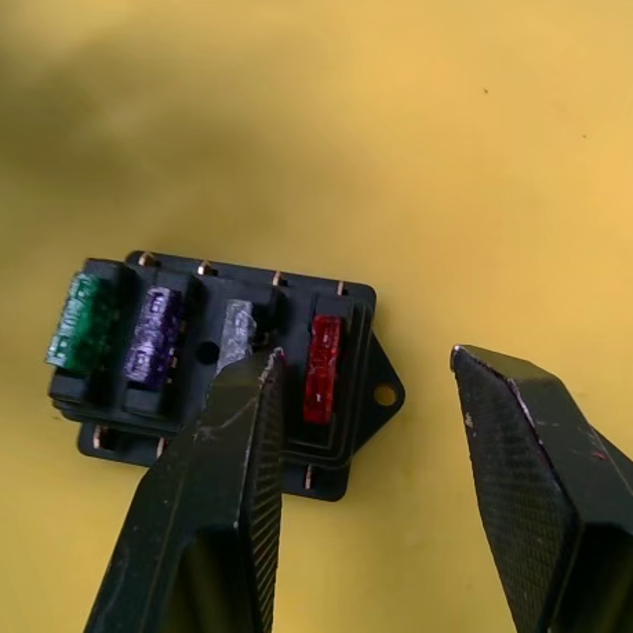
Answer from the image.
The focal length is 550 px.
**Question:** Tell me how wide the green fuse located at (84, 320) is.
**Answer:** ~0.010 m

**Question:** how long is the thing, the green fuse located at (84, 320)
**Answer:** ~0.021 m

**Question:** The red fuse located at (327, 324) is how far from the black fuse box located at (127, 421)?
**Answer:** ~0.050 m

